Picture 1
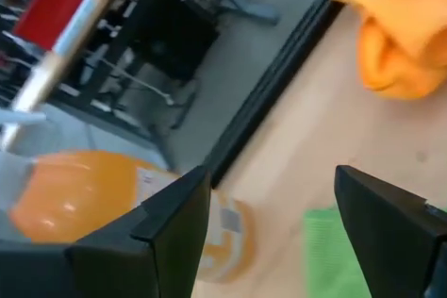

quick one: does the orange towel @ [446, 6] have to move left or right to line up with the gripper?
left

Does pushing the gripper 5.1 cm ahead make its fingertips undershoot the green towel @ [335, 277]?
yes

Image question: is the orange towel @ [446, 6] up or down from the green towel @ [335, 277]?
up

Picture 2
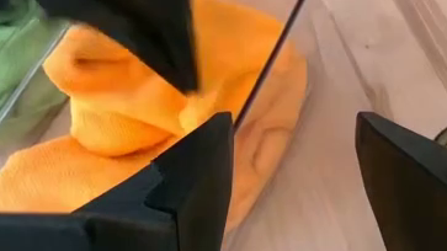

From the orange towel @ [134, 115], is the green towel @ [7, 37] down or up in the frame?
up

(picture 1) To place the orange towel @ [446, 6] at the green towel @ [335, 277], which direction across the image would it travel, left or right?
left

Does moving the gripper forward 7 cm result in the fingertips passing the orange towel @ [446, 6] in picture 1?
no

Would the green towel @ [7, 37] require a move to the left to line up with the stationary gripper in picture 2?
no

